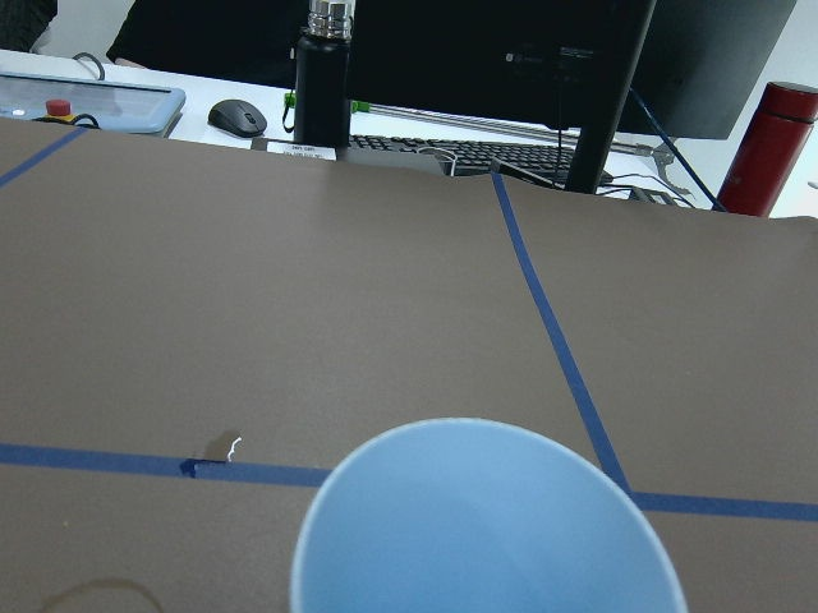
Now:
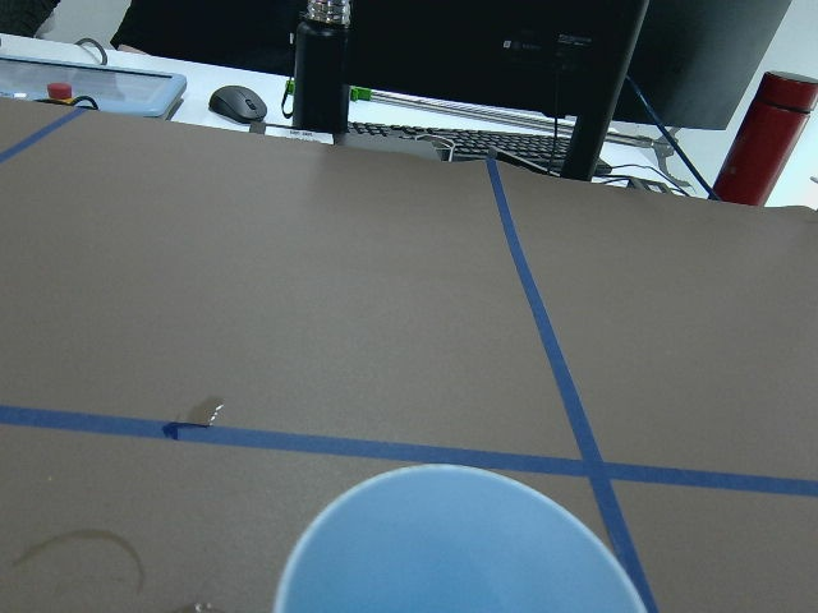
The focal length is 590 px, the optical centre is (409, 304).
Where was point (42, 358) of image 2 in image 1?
[52, 392]
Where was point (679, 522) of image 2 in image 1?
[712, 554]
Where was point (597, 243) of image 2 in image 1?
[607, 258]
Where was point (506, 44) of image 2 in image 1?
[508, 57]
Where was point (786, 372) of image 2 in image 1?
[806, 390]
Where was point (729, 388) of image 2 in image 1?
[750, 409]
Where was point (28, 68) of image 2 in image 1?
[25, 84]
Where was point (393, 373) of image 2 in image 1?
[411, 401]
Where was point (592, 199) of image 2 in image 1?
[598, 212]
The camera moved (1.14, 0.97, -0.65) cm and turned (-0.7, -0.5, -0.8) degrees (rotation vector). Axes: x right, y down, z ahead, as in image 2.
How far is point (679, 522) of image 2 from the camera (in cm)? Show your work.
Same point in image 1: (712, 554)
Lens distortion: small
Corrected for the turn = (712, 554) rotated by (0.7, 0.5, 0.8) degrees = (713, 551)
Parallax in x = 713 - 679 = 34 px
Pixels from centre = 713 - 409 = 304 px
Depth = (focal length · move right - pixels from centre · move ahead) / parallax = (590 · 1.14 - 304 · (-0.65)) / 34 = (672.6 - (-197.6)) / 34 = 870.2 / 34 = 25.6 cm
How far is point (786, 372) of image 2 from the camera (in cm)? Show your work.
Same point in image 1: (806, 390)
Lens distortion: small
Corrected for the turn = (806, 390) rotated by (0.7, 0.5, 0.8) degrees = (812, 389)
Parallax in x = 812 - 786 = 26 px
Pixels from centre = 812 - 409 = 403 px
Depth = (focal length · move right - pixels from centre · move ahead) / parallax = (590 · 1.14 - 403 · (-0.65)) / 26 = (672.6 - (-261.95)) / 26 = 934.55 / 26 = 35.9 cm
